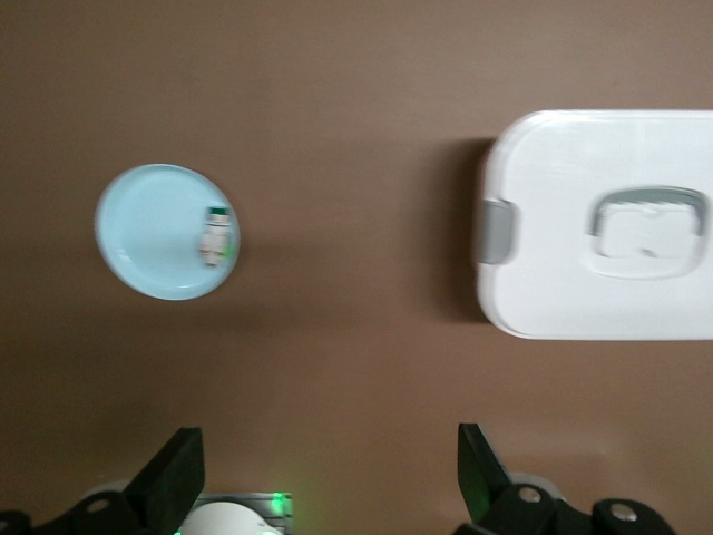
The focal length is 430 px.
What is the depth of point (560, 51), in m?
0.54
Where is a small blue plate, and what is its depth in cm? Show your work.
Position in the image: (149, 225)
Edge pixels: (96, 231), (238, 231)
Span in pixels = 238 - 96 = 142 px
True span ≈ 19.1 cm
Depth = focal length * true span / span in pixels = 430 * 19.1 / 142 = 57.8 cm
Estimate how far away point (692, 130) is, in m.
0.42
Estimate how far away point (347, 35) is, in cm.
53.2
